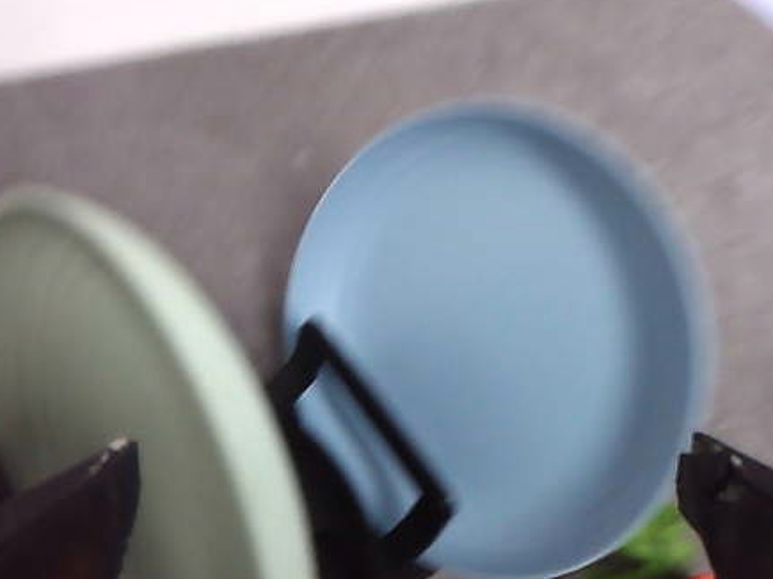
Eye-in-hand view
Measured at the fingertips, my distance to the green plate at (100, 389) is 0.15 m.
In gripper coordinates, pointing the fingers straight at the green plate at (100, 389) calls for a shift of 0.10 m to the left and 0.04 m down.
